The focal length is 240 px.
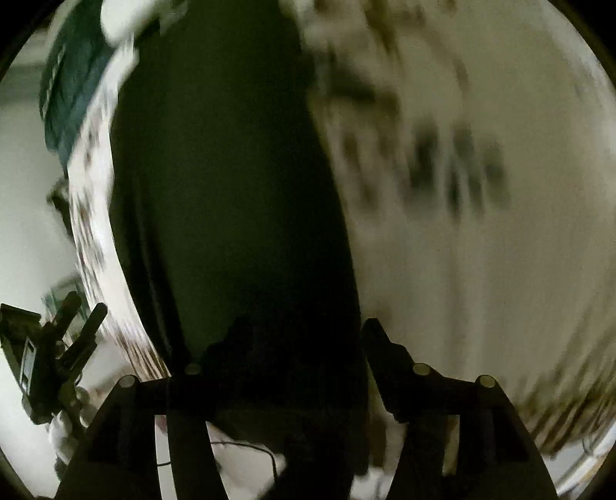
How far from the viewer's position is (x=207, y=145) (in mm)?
136
